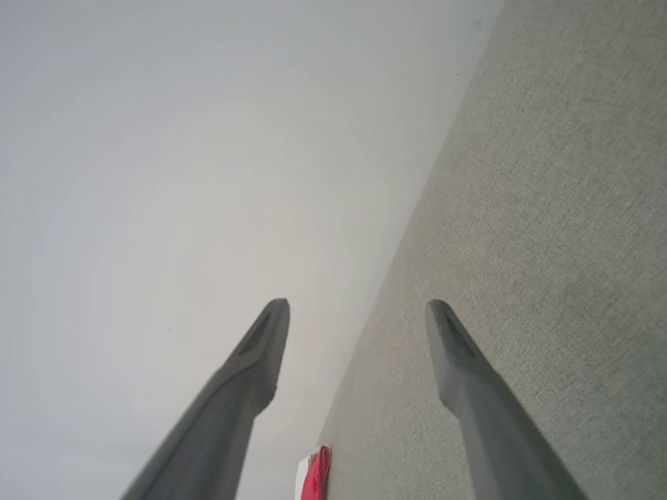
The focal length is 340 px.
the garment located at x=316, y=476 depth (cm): 47.5
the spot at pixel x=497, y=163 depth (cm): 23.3
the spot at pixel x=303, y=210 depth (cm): 58.1
